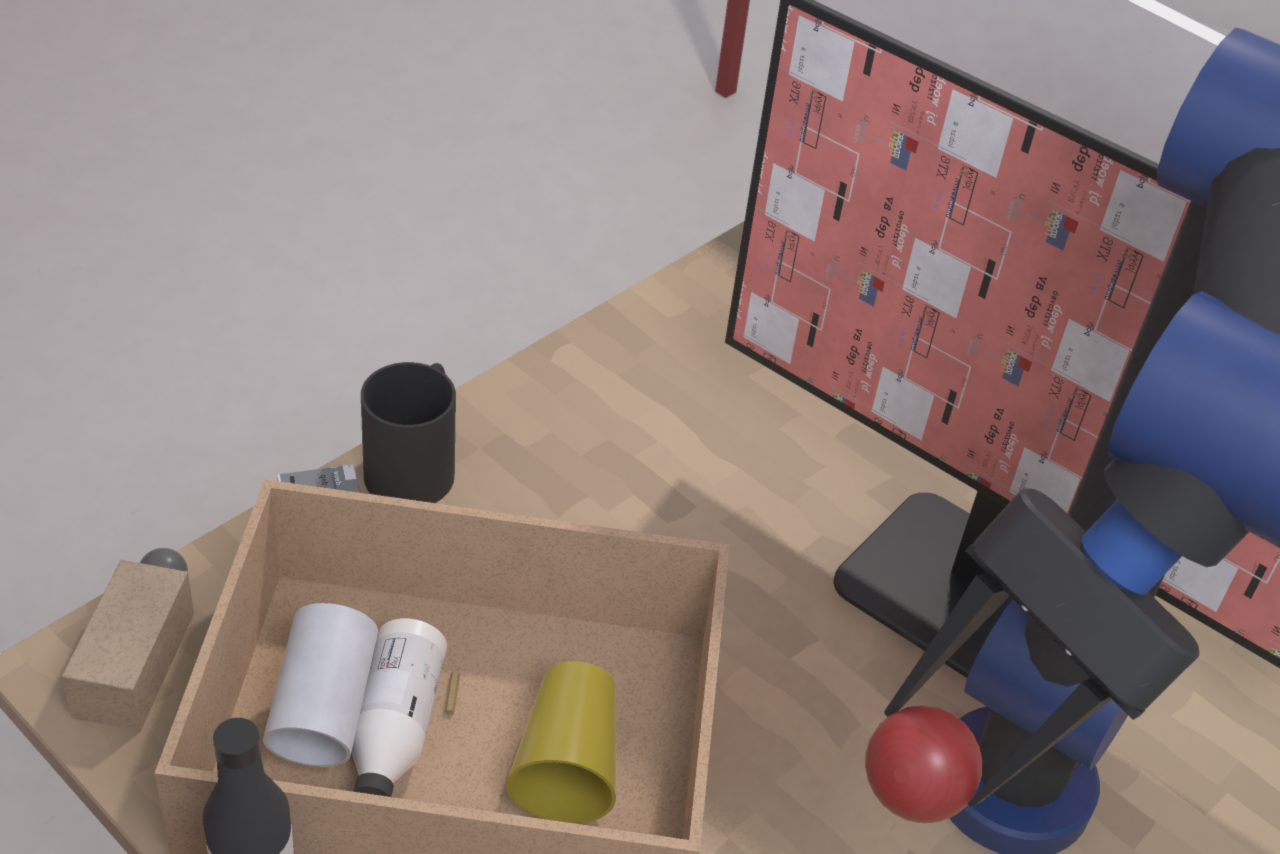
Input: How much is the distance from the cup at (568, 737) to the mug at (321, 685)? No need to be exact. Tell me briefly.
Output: They're about 0.2 m apart.
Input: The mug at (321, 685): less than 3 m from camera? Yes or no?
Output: Yes
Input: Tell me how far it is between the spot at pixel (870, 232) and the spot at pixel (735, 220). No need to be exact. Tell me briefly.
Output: That's roughly 1.9 m.
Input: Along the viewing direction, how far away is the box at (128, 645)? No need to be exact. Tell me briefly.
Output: Roughly 1.4 m.
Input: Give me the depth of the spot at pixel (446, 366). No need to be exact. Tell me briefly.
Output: It's roughly 2.9 m from the lens.
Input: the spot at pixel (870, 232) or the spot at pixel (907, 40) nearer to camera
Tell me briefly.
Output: It looks like the spot at pixel (870, 232) is nearer.
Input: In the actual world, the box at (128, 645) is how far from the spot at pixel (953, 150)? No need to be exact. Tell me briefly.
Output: Best guess: 0.8 m.
